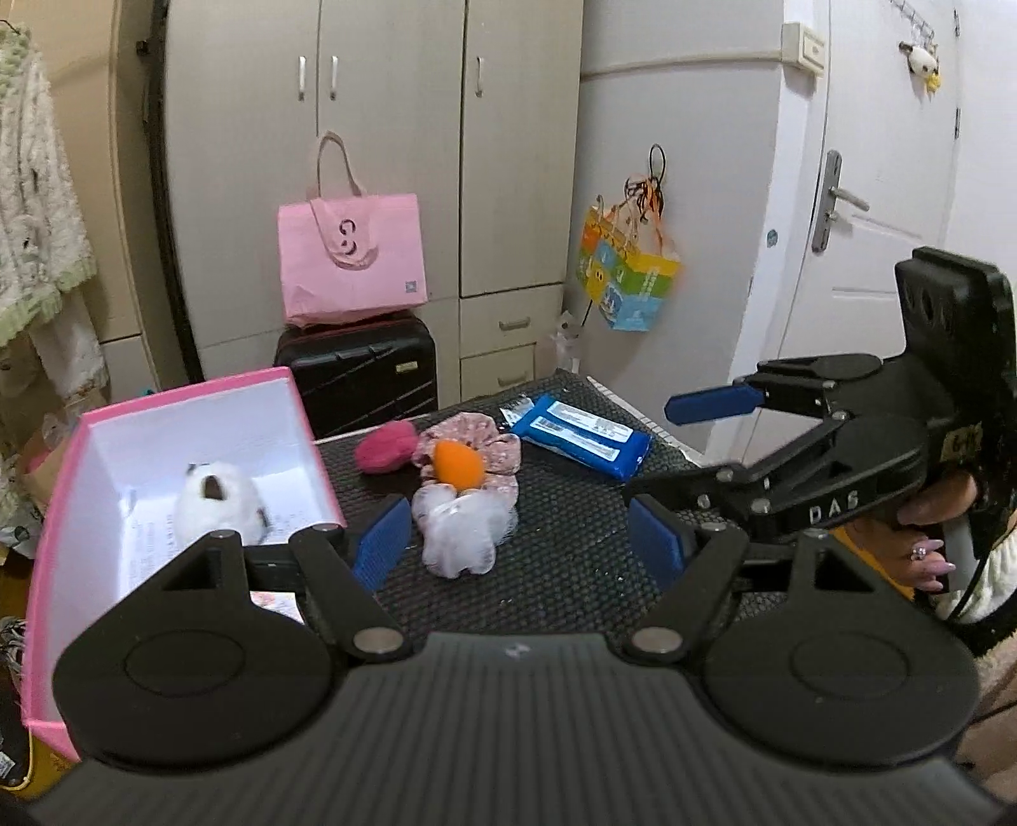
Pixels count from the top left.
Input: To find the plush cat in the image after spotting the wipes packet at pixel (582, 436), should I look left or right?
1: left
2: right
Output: 1: left
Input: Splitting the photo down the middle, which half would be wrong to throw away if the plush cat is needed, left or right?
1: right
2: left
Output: 2: left
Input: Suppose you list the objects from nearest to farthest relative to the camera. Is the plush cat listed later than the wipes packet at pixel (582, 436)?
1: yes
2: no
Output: 2: no
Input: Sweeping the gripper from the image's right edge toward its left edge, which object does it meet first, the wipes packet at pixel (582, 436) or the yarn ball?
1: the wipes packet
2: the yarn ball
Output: 1: the wipes packet
